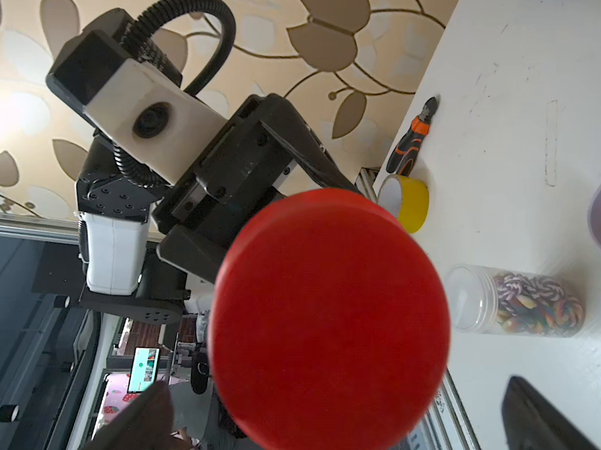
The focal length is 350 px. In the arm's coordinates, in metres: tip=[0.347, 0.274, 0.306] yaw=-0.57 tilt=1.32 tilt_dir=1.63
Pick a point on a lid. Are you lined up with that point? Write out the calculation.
Lid: at (328, 323)
Spot straight below the gripper: (330, 402)
Gap right in the picture ≈ 0.004 m
Gap up in the picture ≈ 0.018 m
Picture right, in the arm's axes = (cos(yaw), sin(yaw)) = (cos(-0.57), sin(-0.57)) = (0.842, -0.540)
Picture up, in the arm's axes = (-sin(yaw), cos(yaw)) = (0.540, 0.842)
Move = gap right × picture right + gap up × picture up = 0.004 × (0.842, -0.540) + 0.018 × (0.540, 0.842) = (0.013, 0.013) m
Goal = tip + move = (0.347, 0.274) + (0.013, 0.013) = (0.360, 0.287) m
Distance to move = √(0.013² + 0.013²) = 0.018 m
Lined up (within 0.02 m)? 0.018 < 0.02, so yes
